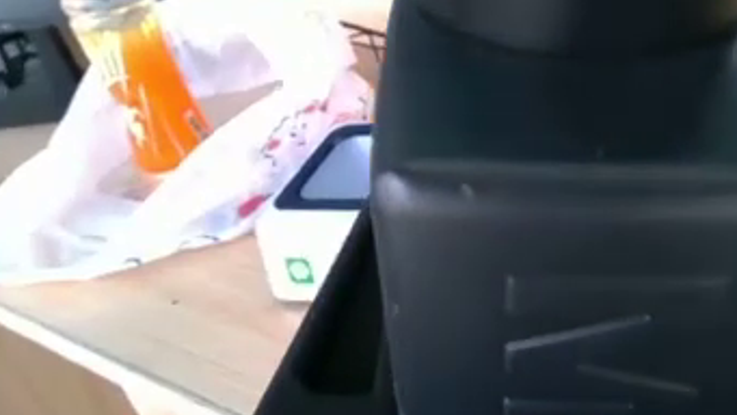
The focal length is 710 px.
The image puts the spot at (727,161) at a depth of 4.8 centimeters.
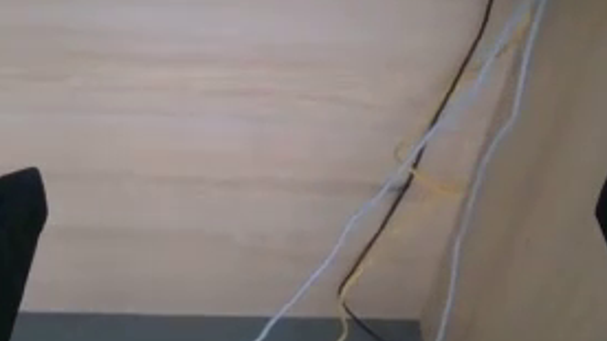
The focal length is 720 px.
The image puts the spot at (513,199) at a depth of 91.1 centimeters.
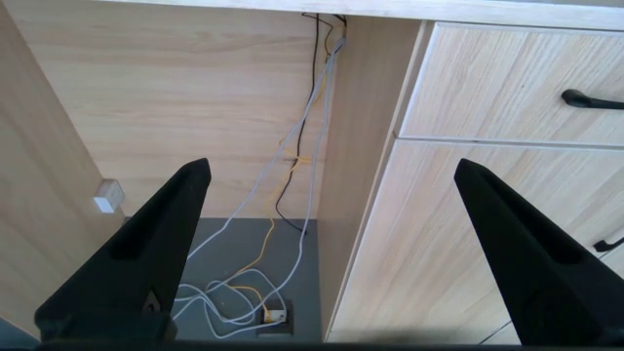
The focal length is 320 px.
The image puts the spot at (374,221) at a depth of 50.8 centimeters.
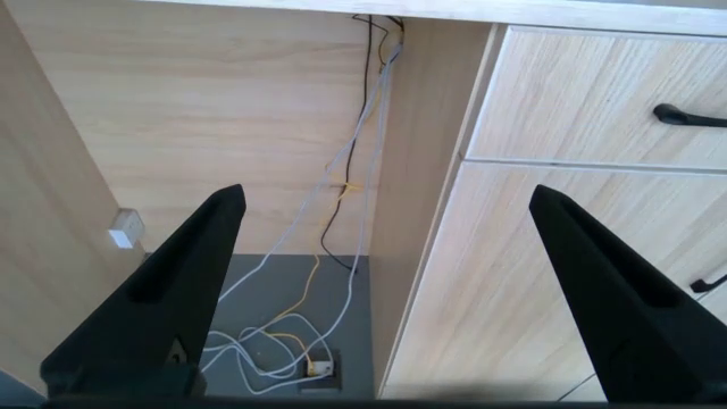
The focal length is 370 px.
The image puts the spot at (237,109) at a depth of 87.3 centimeters.
